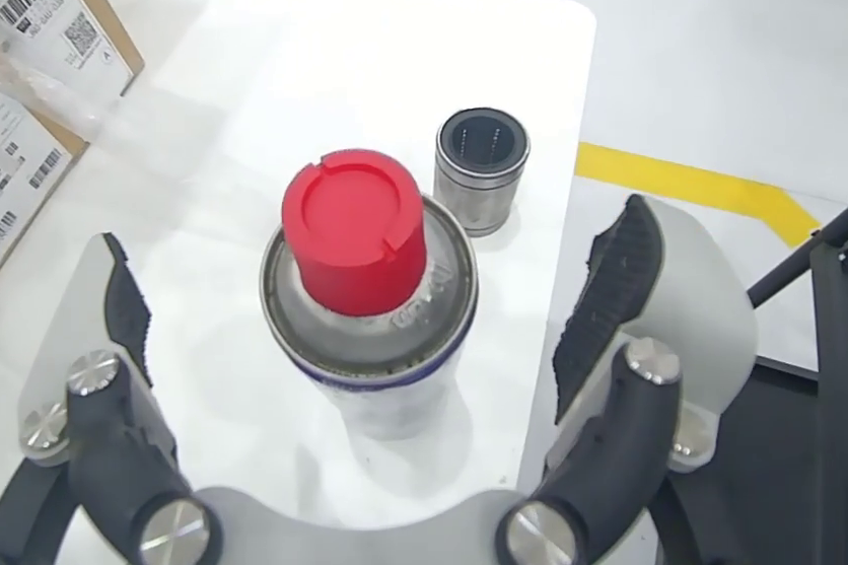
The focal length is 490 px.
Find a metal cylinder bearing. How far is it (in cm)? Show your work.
Position in the image: (481, 168)
Edges: (435, 156), (519, 184)
Size in the image = √((519 − 435)² + (184 − 156)²) = 89 px
Real size ≈ 5.0 cm
Depth = focal length × real size ÷ size in the image = 490 × 5.0 ÷ 89 = 27.5 cm
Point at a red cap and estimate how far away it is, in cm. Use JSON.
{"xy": [366, 291], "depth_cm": 11.4}
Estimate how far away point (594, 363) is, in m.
0.084
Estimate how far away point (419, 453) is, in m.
0.257
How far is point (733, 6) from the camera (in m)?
1.401
